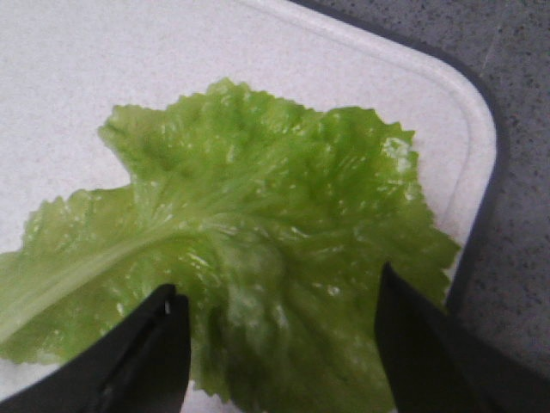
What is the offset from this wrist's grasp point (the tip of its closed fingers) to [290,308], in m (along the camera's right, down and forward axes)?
(0.002, 0.000, 0.005)

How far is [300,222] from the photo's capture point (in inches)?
5.24

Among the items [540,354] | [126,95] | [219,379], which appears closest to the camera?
[219,379]

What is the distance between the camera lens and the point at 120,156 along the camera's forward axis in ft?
0.482

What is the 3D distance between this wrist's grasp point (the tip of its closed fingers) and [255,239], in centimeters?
2.4

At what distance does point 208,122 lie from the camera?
157 mm

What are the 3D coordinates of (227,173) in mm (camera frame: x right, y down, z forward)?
(-15, -8, 144)

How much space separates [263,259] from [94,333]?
0.061m

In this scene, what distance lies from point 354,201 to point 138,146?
7.7 cm

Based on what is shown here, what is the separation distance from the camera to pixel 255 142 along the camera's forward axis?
0.492 ft

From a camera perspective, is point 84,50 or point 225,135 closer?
point 225,135

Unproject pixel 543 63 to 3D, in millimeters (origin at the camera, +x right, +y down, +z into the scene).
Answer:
(118, -58, 185)

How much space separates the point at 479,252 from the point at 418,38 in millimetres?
95

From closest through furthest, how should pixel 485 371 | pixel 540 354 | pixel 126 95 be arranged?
pixel 485 371, pixel 540 354, pixel 126 95

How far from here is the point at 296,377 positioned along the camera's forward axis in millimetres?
119

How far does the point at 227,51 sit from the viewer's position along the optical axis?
17.8 centimetres

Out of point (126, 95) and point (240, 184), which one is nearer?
point (240, 184)

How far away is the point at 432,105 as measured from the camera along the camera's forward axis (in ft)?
0.558

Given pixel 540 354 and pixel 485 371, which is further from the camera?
pixel 540 354

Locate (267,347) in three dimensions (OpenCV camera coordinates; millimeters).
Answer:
(-1, 42, 119)

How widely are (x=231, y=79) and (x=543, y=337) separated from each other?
0.150 metres

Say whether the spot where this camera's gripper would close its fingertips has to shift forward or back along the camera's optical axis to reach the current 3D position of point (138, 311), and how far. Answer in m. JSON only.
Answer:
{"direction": "back", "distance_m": 0.021}

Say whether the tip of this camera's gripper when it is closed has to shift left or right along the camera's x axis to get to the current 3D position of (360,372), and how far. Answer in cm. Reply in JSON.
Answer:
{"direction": "right", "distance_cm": 2.2}

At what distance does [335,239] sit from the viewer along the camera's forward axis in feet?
0.434

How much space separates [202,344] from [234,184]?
5.1 cm

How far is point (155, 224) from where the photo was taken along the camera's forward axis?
13.8 cm

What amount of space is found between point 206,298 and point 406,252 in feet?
0.217
